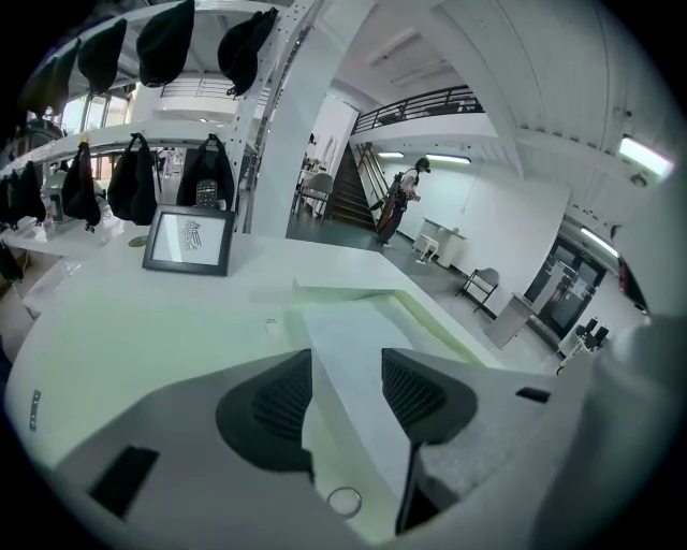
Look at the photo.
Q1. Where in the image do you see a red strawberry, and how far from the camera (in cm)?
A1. I can't answer that: there isn't a red strawberry in the photo.

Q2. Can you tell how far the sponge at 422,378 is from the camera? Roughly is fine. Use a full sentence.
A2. I'd need a view that shows the sponge, and this one doesn't.

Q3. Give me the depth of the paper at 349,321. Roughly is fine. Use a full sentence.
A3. Looking through the camera, the paper at 349,321 is about 24 centimetres away.

